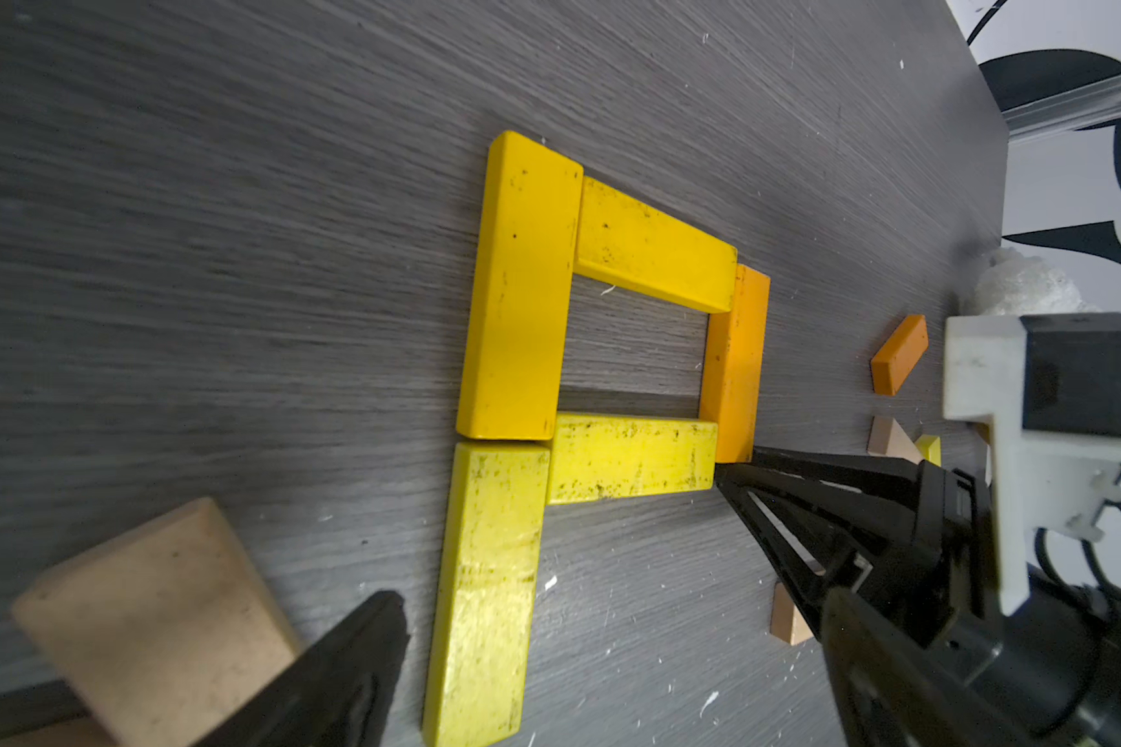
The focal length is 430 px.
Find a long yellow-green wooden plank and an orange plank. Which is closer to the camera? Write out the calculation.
Long yellow-green wooden plank: pixel (490, 558), depth ≈ 13.5 cm
Orange plank: pixel (735, 329), depth ≈ 20.8 cm
Depths: 13.5 < 20.8
Closer to the camera: long yellow-green wooden plank
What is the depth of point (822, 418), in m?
0.299
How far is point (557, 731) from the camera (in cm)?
17.1
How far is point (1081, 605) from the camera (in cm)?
14.8
